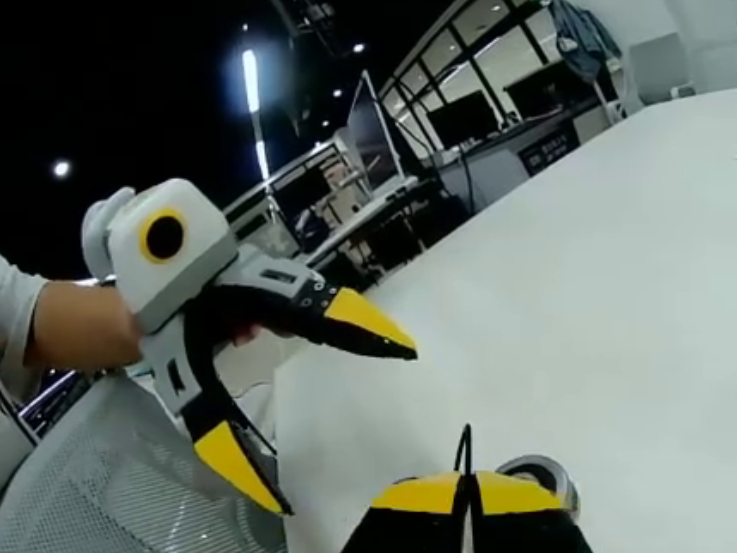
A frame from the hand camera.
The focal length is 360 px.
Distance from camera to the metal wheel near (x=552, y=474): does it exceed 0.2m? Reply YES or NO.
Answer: NO
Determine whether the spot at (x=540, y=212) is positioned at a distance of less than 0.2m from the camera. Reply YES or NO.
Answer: NO
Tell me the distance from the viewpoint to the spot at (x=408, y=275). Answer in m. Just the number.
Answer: 0.574
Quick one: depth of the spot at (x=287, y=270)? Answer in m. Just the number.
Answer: 0.207
